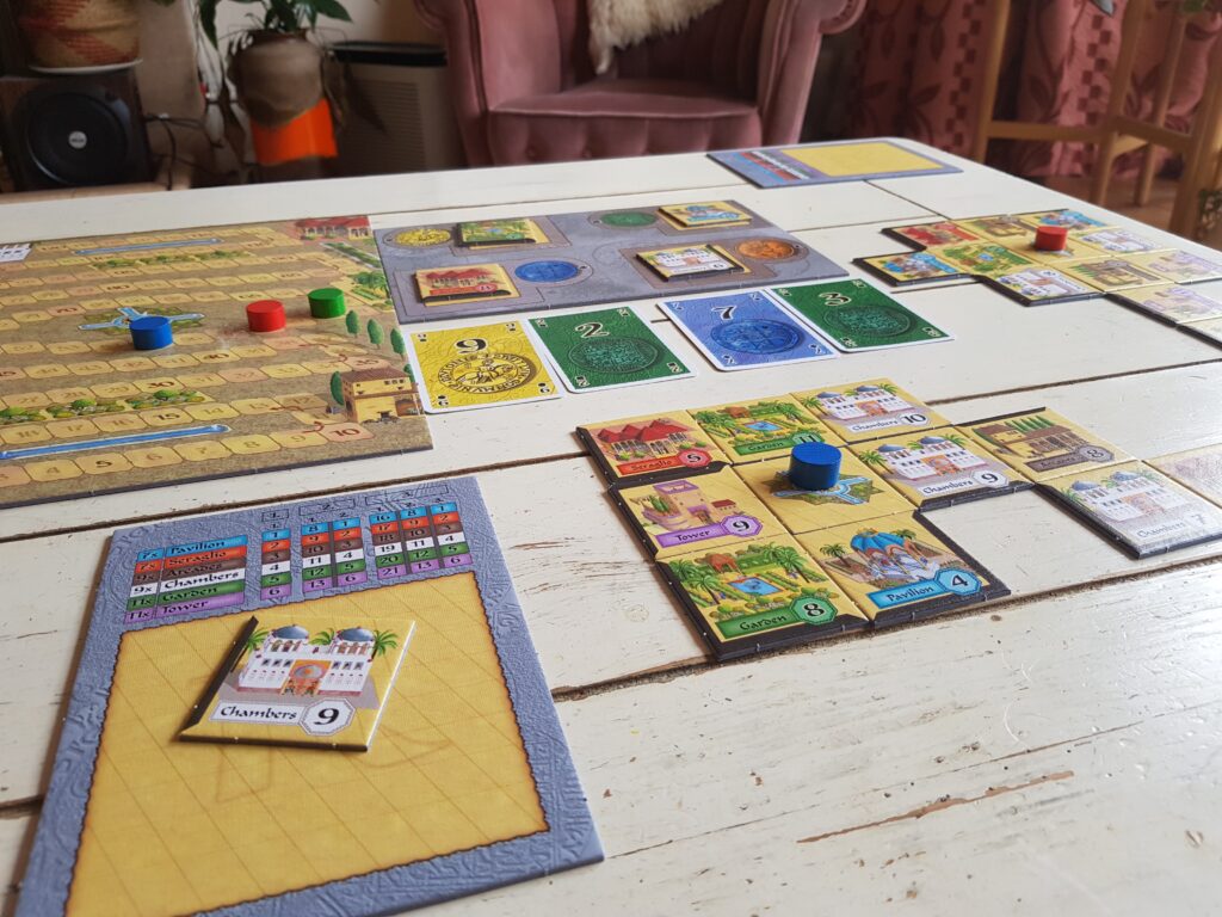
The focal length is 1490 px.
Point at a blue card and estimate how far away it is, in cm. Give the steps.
Location: (746, 330)
Edge pixels: (662, 309), (834, 352)
Size in the image = sqrt((834 - 662)**2 + (352 - 309)**2) = 177 px
True size ~ 8.0 cm
Distance = focal length * true size / size in the image = 1490 * 8.0 / 177 = 67.3 cm
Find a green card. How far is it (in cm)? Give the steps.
Location: (858, 315)
Edge pixels: (771, 291), (949, 339)
Size in the image = sqrt((949 - 771)**2 + (339 - 291)**2) = 184 px
True size ~ 8.5 cm
Distance = focal length * true size / size in the image = 1490 * 8.5 / 184 = 68.8 cm
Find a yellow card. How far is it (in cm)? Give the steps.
Location: (479, 367)
Edge pixels: (412, 364), (547, 369)
Size in the image = sqrt((547 - 412)**2 + (369 - 364)**2) = 135 px
True size ~ 5.8 cm
Distance = focal length * true size / size in the image = 1490 * 5.8 / 135 = 64.0 cm
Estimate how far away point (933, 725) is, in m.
0.465
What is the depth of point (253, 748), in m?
0.454
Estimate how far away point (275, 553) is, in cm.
52.3
